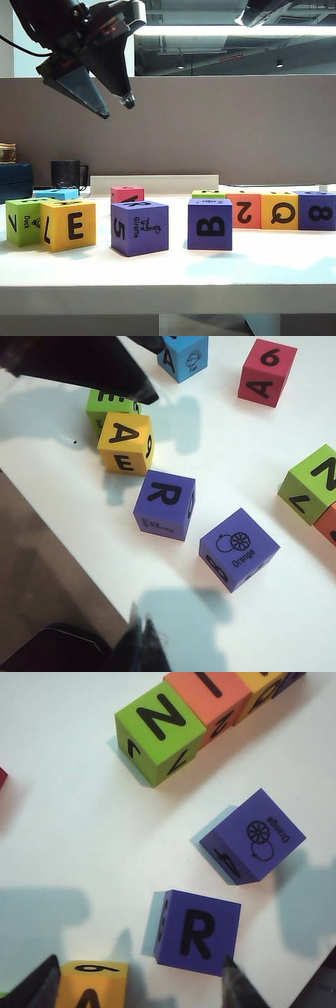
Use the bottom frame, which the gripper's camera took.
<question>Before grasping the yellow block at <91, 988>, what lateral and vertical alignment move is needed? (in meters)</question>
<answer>left: 0.042 and down: 0.100</answer>
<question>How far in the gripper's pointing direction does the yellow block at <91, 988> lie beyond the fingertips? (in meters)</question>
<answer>0.067</answer>
